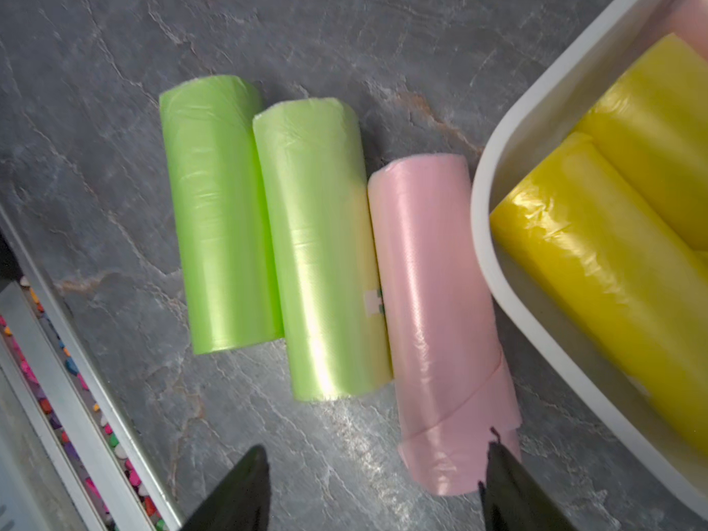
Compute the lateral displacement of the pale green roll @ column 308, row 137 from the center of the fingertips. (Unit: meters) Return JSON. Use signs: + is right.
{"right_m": -0.030}
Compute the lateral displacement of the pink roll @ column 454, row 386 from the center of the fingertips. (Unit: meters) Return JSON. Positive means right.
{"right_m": 0.031}
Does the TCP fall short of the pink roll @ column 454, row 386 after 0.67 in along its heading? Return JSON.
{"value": true}
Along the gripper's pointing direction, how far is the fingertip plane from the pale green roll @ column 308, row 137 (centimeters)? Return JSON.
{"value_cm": 10.0}
